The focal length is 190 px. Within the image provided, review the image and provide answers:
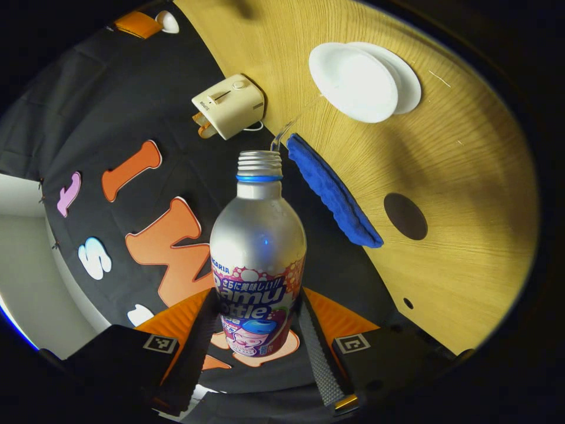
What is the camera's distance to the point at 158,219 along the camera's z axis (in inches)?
20.47

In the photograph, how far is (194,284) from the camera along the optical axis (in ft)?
1.681

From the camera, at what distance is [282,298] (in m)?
0.100

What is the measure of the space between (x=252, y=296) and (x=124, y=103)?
2.595 ft

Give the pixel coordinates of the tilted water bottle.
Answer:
[257,247]

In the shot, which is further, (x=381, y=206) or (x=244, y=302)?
(x=381, y=206)

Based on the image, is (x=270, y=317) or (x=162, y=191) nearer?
(x=270, y=317)

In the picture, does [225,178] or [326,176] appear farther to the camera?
[225,178]

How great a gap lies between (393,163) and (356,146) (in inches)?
2.99

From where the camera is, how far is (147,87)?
0.387m

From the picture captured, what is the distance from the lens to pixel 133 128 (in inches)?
17.70

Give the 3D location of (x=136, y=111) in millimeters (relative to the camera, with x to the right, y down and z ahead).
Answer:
(-493, -419, 420)

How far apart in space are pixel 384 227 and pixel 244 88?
0.494m

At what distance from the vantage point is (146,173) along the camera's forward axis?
21.54 inches

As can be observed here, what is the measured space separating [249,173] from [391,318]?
0.814m

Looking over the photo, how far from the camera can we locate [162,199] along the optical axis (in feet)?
1.764

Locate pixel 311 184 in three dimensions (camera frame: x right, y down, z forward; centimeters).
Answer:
(8.9, -9.2, 55.4)

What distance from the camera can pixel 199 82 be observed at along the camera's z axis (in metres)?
0.453
